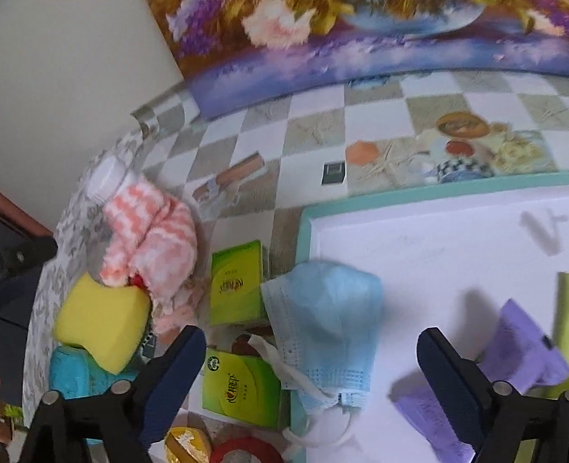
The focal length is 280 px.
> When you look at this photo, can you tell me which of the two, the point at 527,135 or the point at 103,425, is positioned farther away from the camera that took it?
The point at 527,135
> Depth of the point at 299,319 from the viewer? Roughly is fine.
6 inches
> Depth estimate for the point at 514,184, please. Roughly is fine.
6 inches
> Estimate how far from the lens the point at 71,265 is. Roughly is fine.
16 inches
